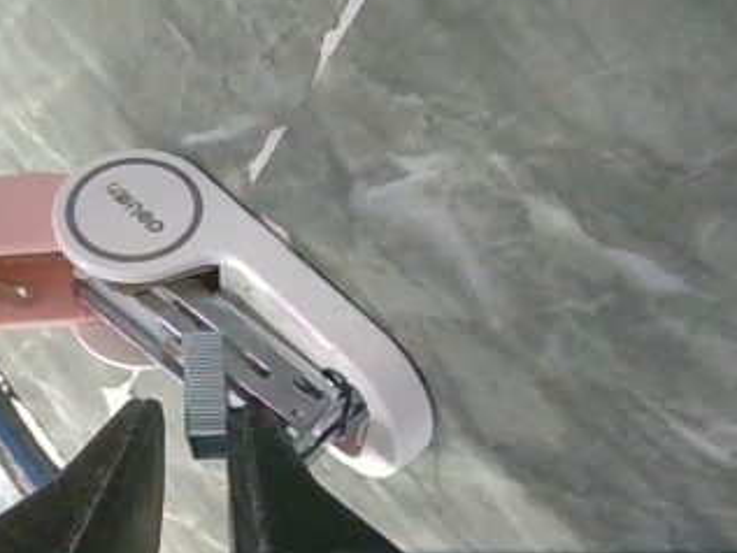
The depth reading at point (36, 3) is 17.4cm.
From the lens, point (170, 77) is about 15.2cm away.
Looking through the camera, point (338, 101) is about 12.5cm away.
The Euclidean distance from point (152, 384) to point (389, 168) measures 13.1cm.
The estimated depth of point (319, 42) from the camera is 12.1cm.
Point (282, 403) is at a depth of 14.7cm.
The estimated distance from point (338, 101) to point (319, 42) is 0.8cm.
